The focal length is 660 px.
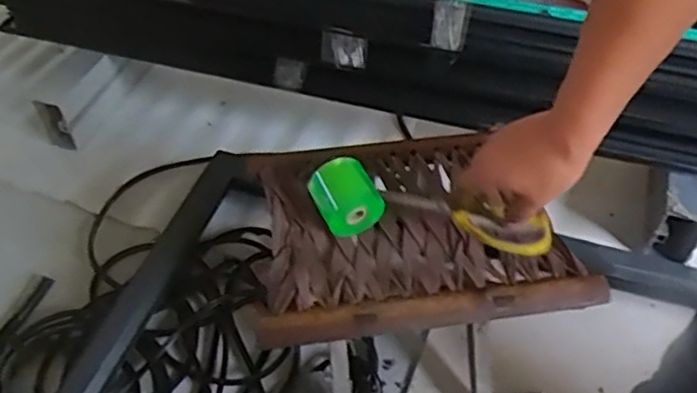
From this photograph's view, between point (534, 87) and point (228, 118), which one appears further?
point (228, 118)

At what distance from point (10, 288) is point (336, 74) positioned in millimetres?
559

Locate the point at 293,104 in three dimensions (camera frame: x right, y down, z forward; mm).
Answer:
(-102, -170, 1214)

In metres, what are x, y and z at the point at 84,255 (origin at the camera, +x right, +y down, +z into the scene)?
(-0.384, 0.086, 0.956)

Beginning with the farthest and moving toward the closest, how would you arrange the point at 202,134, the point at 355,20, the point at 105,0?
1. the point at 202,134
2. the point at 105,0
3. the point at 355,20

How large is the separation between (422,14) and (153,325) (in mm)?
553

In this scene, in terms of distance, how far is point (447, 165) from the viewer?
0.71 m

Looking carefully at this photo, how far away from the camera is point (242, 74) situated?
1034mm

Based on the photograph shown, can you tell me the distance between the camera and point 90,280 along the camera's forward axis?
0.93 meters

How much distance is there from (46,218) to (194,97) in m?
0.36

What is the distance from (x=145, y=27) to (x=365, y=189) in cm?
59.0

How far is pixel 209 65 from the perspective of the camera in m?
1.03

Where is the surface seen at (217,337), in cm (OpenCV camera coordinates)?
(-17.6, 18.9, 87.8)

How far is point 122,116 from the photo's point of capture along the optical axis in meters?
1.20

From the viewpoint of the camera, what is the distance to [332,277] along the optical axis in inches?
24.54

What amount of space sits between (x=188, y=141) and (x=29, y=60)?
40.2 centimetres

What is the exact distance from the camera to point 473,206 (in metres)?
0.62

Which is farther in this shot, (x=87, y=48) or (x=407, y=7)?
(x=87, y=48)

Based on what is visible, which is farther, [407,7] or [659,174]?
[659,174]

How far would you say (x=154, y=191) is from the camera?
103.6 centimetres

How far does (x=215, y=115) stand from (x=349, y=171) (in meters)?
0.62

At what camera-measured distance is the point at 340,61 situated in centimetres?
99.5

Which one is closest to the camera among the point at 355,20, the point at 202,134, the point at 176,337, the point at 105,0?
the point at 176,337
